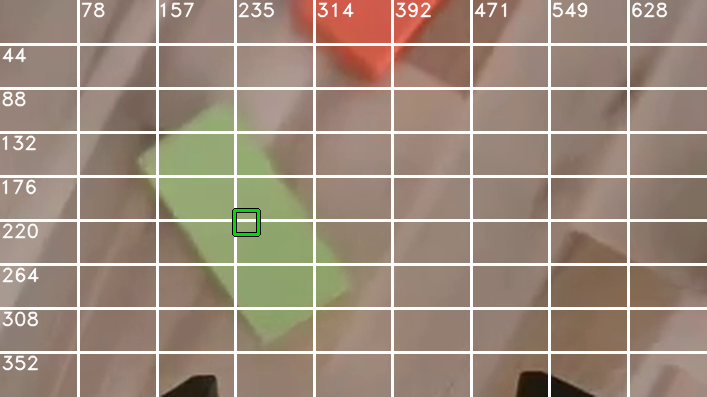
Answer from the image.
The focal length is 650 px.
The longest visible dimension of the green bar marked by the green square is 6.1 cm.
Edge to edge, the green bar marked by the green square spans 3.0 cm.
